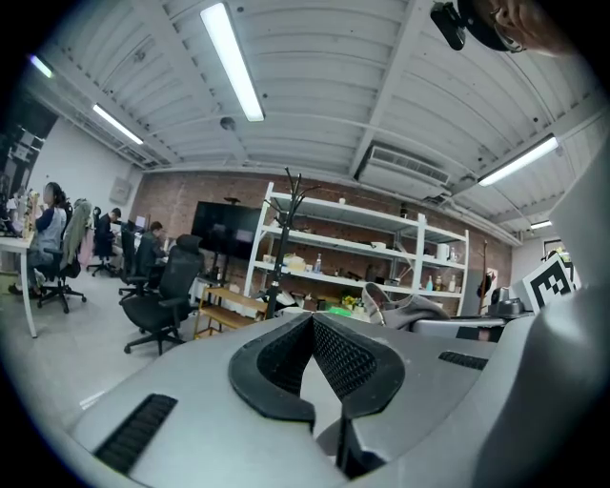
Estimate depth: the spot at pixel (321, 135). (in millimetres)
Roughly 1785 millimetres
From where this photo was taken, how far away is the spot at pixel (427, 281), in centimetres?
Roughly 204.5 centimetres
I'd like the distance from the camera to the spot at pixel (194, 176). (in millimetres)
Roughly 2444 millimetres
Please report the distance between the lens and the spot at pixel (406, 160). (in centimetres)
Roughly 156.7 centimetres
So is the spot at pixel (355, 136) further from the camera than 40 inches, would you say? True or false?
True
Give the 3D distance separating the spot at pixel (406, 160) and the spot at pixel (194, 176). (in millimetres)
Roughly 3845 millimetres
